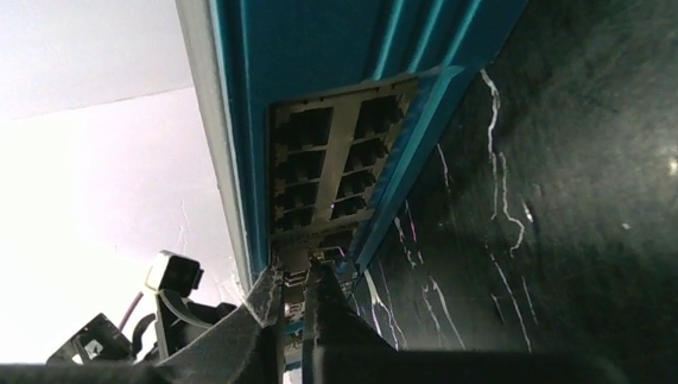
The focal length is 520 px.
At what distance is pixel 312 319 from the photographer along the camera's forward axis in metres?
0.097

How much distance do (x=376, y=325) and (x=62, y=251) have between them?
0.837 m

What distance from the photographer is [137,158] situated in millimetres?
930

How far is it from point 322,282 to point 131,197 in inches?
34.31

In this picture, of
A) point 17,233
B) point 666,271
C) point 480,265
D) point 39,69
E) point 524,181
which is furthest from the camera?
point 17,233

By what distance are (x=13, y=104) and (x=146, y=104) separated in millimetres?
216

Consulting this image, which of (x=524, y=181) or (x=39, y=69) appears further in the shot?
(x=39, y=69)

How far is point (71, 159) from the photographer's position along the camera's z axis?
909 mm

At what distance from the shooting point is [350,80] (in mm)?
77

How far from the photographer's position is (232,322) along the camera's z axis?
9.6 cm

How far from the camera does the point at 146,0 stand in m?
0.701

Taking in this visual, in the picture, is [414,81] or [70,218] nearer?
[414,81]

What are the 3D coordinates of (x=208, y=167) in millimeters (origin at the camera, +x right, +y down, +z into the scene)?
(-241, -45, 948)

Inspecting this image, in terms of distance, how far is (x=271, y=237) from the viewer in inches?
5.22

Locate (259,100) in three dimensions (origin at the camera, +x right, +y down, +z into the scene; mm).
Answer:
(-11, -13, 74)

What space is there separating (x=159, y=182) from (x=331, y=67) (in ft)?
2.997

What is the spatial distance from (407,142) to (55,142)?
960 mm

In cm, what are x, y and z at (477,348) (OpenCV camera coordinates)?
(3.0, 3.4, 11.2)

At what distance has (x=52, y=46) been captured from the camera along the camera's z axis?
0.739 m

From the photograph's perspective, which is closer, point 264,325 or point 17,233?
point 264,325

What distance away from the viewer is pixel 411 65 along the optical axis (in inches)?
3.11

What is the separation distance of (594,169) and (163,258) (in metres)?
0.533

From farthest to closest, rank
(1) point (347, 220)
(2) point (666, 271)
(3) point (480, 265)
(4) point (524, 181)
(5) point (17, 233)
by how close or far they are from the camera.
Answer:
(5) point (17, 233)
(1) point (347, 220)
(3) point (480, 265)
(4) point (524, 181)
(2) point (666, 271)
